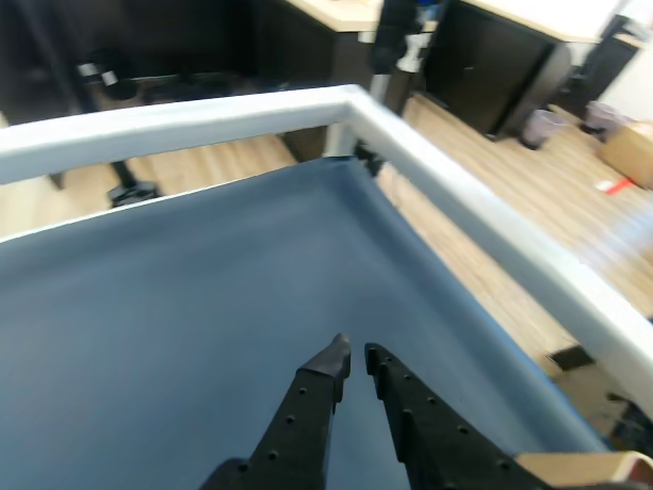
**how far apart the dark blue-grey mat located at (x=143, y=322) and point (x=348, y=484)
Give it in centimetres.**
20.8 cm

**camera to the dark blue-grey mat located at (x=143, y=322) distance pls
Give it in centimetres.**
22.6 cm

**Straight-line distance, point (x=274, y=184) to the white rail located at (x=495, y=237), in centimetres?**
25.9 cm

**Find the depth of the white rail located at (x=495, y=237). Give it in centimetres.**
23.1 cm

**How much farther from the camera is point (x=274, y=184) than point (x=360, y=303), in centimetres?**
9.0 cm

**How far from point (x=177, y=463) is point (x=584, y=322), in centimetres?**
30.5 cm

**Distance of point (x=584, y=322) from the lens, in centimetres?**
19.3 cm

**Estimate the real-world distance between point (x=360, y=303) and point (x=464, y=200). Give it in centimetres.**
13.7 cm

